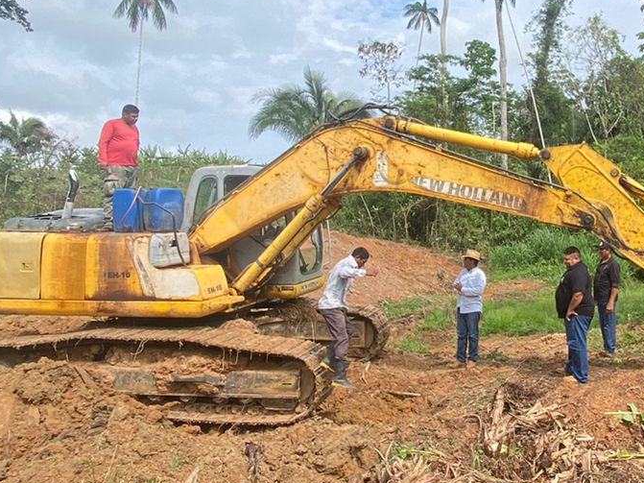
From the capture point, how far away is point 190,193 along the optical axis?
778 centimetres

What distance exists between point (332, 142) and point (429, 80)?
664 inches

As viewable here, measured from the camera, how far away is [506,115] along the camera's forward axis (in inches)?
822

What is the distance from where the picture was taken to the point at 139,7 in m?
34.4

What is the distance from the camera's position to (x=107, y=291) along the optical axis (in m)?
7.23

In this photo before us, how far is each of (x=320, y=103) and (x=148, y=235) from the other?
58.8 ft

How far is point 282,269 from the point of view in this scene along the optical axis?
25.3ft

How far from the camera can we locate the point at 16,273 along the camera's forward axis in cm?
742

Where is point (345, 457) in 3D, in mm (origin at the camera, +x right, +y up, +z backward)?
(215, -1582, -5422)

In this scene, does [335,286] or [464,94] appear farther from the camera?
[464,94]

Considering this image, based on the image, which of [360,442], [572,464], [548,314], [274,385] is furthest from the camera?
[548,314]

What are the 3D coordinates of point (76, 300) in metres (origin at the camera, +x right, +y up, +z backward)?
(-2.16, -0.51, -7.30)

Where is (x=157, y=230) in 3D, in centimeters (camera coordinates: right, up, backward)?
(-149, 12, -736)

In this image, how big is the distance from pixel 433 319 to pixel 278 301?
4.93 metres

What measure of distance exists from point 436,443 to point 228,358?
2.27 m

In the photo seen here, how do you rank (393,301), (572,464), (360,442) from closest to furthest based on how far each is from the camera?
(572,464) < (360,442) < (393,301)

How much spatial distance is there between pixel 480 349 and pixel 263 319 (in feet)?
10.9

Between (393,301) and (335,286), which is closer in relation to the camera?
(335,286)

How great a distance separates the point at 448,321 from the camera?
12.0 meters

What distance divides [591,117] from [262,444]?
19.8 m

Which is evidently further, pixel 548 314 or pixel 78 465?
pixel 548 314

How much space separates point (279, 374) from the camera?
6693 millimetres

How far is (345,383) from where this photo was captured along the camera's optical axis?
7455 mm
